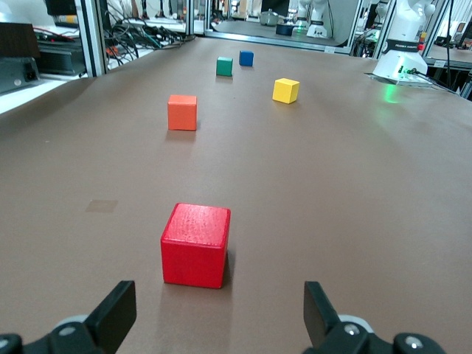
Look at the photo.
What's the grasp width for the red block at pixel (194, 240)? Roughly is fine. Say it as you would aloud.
forty-nine millimetres
